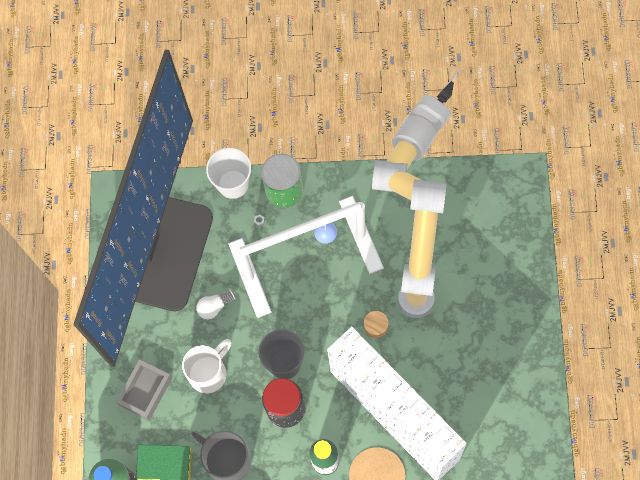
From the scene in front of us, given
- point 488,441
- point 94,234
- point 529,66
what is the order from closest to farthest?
point 488,441 < point 94,234 < point 529,66

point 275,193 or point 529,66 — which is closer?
point 275,193

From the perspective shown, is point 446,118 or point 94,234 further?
point 94,234

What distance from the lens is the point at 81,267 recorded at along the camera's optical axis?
11.492 feet

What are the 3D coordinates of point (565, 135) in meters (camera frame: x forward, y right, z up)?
(3.562, 0.665, 0.283)

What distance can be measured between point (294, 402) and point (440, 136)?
1408 mm

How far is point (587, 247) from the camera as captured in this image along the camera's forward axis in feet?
11.361

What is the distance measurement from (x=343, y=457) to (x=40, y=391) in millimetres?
1098

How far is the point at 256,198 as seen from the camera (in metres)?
2.596

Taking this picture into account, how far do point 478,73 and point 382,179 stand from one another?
141.4 cm

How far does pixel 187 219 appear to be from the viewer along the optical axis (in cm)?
257.8

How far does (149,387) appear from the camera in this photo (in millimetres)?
2485

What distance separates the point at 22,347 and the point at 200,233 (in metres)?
0.753

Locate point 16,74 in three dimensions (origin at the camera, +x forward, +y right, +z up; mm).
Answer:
(3684, -850, 464)

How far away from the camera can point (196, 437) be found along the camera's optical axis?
2388 millimetres

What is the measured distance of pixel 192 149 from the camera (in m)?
3.593

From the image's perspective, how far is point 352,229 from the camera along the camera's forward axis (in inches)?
100.60
